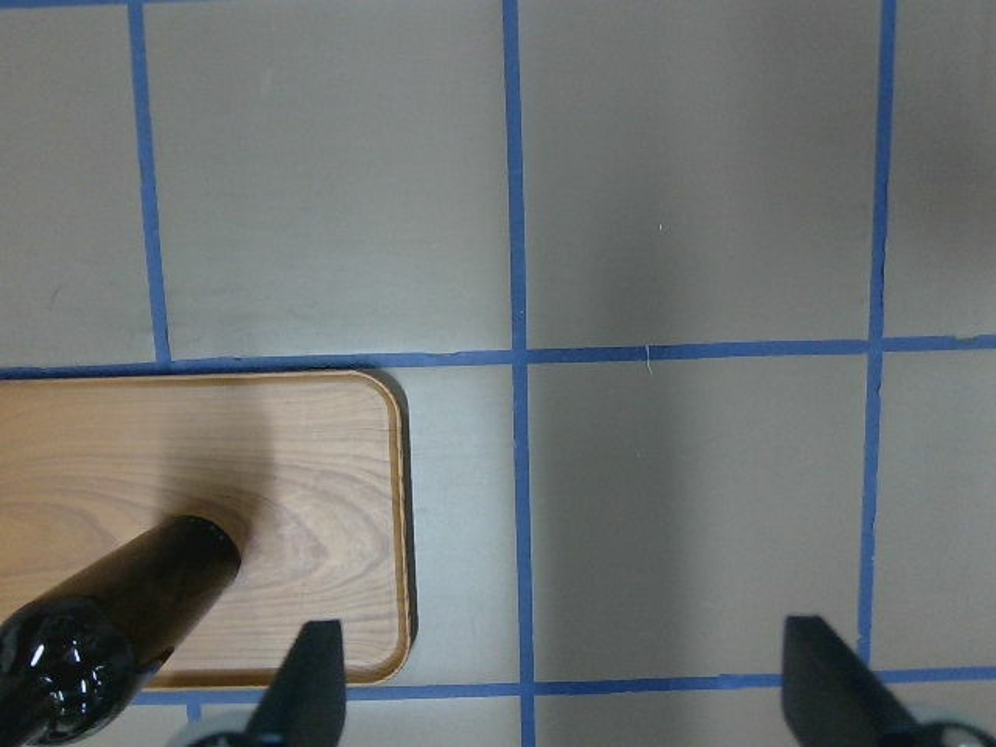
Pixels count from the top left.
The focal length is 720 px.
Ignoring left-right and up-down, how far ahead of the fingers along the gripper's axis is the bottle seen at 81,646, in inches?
about 6.8 in
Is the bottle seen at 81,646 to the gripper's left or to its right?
left
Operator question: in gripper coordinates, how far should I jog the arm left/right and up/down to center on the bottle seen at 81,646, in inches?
8.4 in left and 3.5 in down
